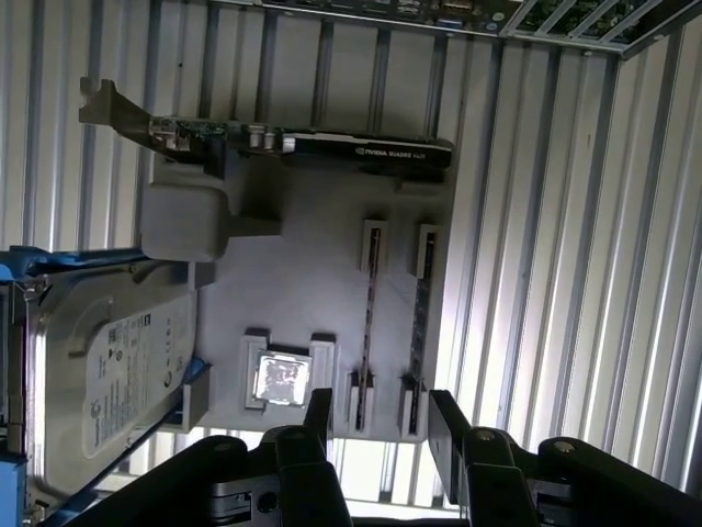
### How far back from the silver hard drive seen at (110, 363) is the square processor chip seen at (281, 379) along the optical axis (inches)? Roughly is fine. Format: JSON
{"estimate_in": 4}

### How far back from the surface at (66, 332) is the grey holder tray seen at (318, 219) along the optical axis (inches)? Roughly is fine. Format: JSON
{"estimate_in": 5}

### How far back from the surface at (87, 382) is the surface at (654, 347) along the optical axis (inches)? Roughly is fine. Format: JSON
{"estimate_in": 5}

